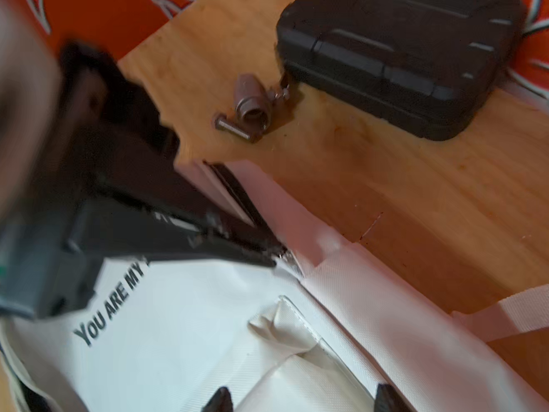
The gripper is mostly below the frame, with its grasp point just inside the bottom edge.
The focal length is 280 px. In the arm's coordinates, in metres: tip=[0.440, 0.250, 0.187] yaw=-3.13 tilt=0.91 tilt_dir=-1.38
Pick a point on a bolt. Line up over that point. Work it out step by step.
Bolt: at (222, 124)
Going straight down, the gripper lands at: (345, 384)
Offset right in the image ≈ -0.139 m
Offset up in the image ≈ 0.291 m
Image right, in the arm's axes = (cos(yaw), sin(yaw)) = (cos(-3.13), sin(-3.13)) = (-1.000, -0.012)
Image up, in the arm's axes = (-sin(yaw), cos(yaw)) = (0.012, -1.000)
Move = offset right × image right + offset up × image up = -0.139 × (-1.000, -0.012) + 0.291 × (0.012, -1.000) = (0.142, -0.289) m
Goal = tip + move = (0.440, 0.250) + (0.142, -0.289) = (0.582, -0.039) m
Distance to move = √(0.142² + (-0.289)²) = 0.322 m
Lined up before moving (within 0.02 m)? 0.322 ≥ 0.02, so no
